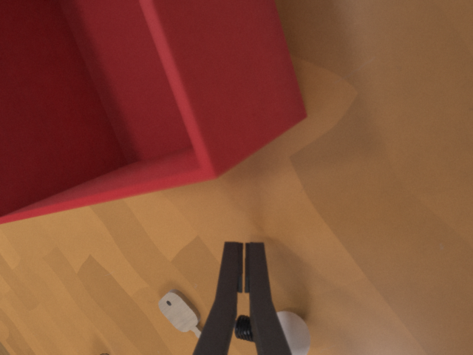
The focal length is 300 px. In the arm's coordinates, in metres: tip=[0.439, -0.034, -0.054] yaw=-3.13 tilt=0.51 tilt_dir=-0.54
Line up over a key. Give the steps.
Key: at (180, 312)
Going straight down, the gripper lands at: (253, 238)
Gap right in the picture ≈ -0.049 m
Gap up in the picture ≈ -0.068 m
Picture right, in the arm's axes = (cos(yaw), sin(yaw)) = (cos(-3.13), sin(-3.13)) = (-1.000, -0.012)
Picture up, in the arm's axes = (-sin(yaw), cos(yaw)) = (0.012, -1.000)
Move = gap right × picture right + gap up × picture up = -0.049 × (-1.000, -0.012) + (-0.068) × (0.012, -1.000) = (0.048, 0.069) m
Target = tip + move = (0.439, -0.034) + (0.048, 0.069) = (0.487, 0.035) m
Length of the move = √(0.048² + 0.069²) = 0.084 m
Already lined up (within 0.02 m)? 0.084 ≥ 0.02, so no
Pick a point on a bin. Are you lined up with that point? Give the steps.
Bin: at (124, 103)
Going straight down, the gripper lands at: (253, 238)
Gap right in the picture ≈ -0.073 m
Gap up in the picture ≈ 0.062 m
Picture right, in the arm's axes = (cos(yaw), sin(yaw)) = (cos(-3.13), sin(-3.13)) = (-1.000, -0.012)
Picture up, in the arm's axes = (-sin(yaw), cos(yaw)) = (0.012, -1.000)
Move = gap right × picture right + gap up × picture up = -0.073 × (-1.000, -0.012) + 0.062 × (0.012, -1.000) = (0.074, -0.061) m
Target = tip + move = (0.439, -0.034) + (0.074, -0.061) = (0.513, -0.095) m
Length of the move = √(0.074² + (-0.061)²) = 0.096 m
Lined up (within 0.02 m)? 0.096 ≥ 0.02, so no
